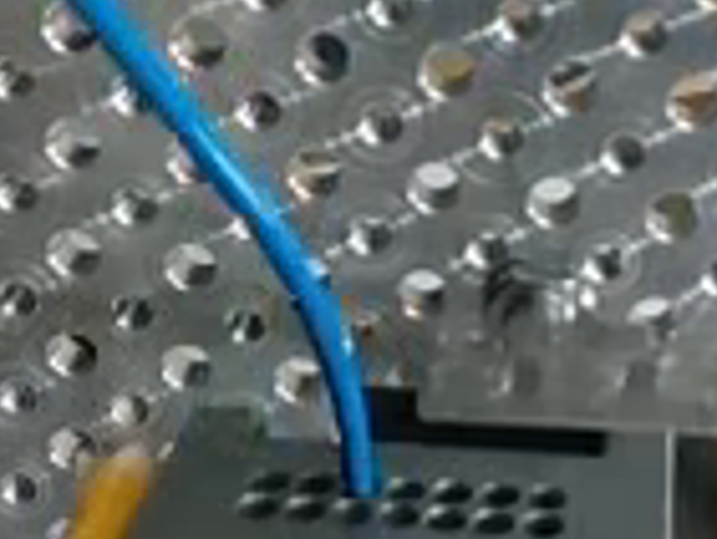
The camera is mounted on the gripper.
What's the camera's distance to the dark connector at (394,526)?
The depth is 0.123 metres.
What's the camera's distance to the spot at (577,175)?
The depth is 0.252 metres.
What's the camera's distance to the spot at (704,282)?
The depth is 0.259 metres.
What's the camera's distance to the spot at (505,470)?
The depth is 0.126 metres.
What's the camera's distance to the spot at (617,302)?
The depth is 0.262 metres.
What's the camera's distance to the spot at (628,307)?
The depth is 0.262 metres.
